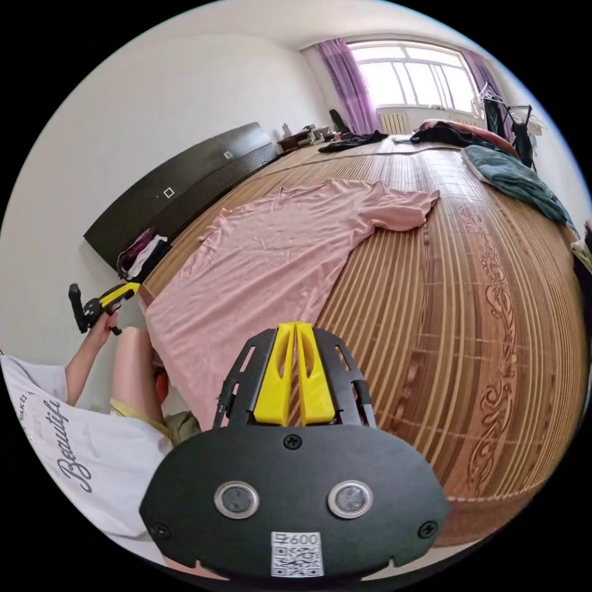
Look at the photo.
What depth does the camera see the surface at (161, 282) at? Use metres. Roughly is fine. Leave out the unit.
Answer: 0.63
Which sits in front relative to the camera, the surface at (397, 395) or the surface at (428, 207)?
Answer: surface at (397, 395)
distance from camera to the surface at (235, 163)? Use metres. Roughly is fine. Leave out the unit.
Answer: 1.48
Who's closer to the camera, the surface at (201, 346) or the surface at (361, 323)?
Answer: surface at (361, 323)
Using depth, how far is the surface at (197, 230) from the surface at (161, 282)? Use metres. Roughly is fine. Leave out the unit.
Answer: 0.40
